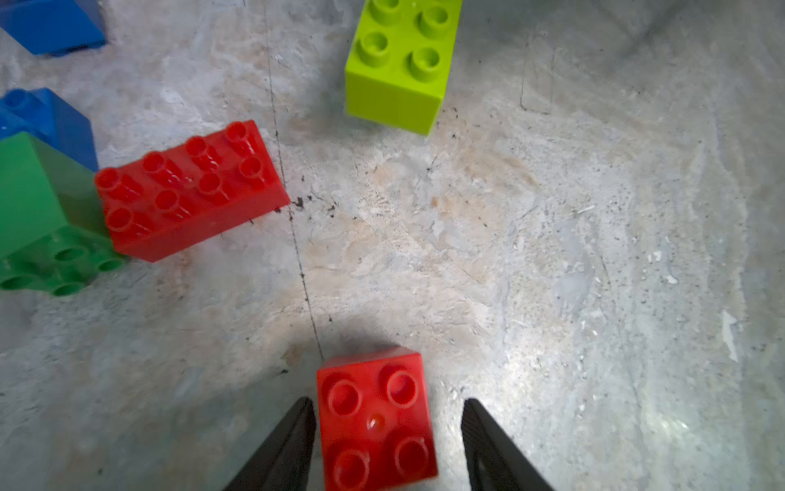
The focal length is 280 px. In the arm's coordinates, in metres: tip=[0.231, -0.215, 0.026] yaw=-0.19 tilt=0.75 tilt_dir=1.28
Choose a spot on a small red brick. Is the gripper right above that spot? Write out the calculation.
Small red brick: at (376, 421)
Spot straight below the gripper: (387, 406)
Error right in the picture ≈ -0.005 m
Error up in the picture ≈ 0.000 m
Picture right, in the arm's axes = (cos(yaw), sin(yaw)) = (cos(-0.19), sin(-0.19)) = (0.982, -0.189)
Picture up, in the arm's axes = (-sin(yaw), cos(yaw)) = (0.189, 0.982)
Move = error right · picture right + error up · picture up = -0.005 · (0.982, -0.189) + 0.000 · (0.189, 0.982) = (-0.005, 0.001) m
Target = tip + move = (0.231, -0.215) + (-0.005, 0.001) = (0.226, -0.214) m
Distance to move = √((-0.005)² + 0.001²) = 0.005 m
Lined up (within 0.02 m)? 0.005 < 0.02, so yes
